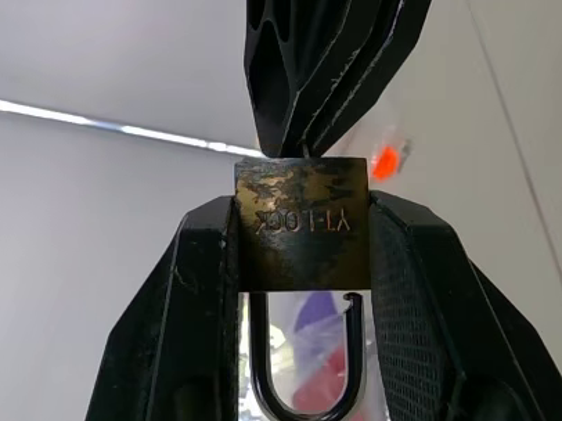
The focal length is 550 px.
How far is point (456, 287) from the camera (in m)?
0.067
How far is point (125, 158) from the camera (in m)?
0.937
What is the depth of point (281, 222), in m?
0.096
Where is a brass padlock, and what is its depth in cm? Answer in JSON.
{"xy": [302, 208], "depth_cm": 9.6}
